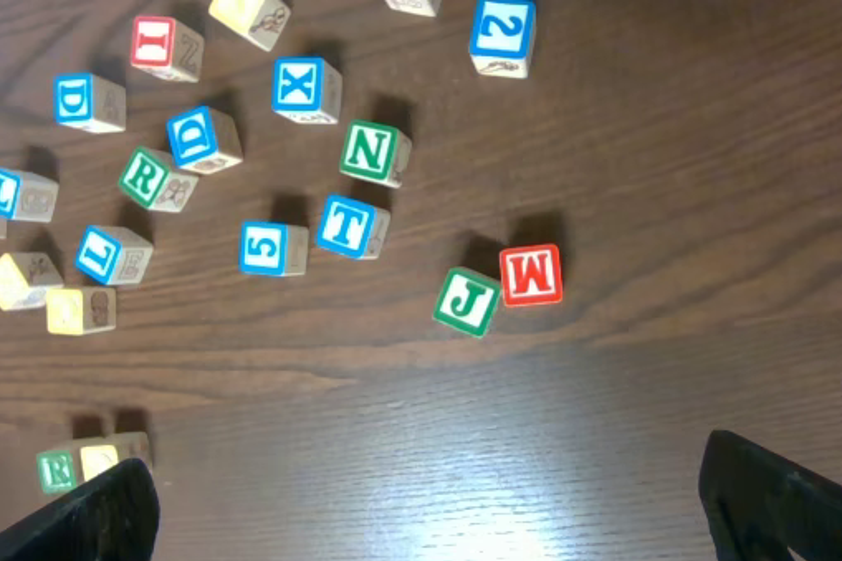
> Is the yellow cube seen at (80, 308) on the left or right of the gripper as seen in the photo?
Left.
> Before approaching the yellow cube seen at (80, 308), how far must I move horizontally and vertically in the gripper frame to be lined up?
Left: 22.3 cm, down: 8.5 cm.
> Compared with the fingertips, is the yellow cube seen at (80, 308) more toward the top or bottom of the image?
Top.
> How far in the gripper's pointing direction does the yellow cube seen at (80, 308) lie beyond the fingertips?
Approximately 24.7 cm.
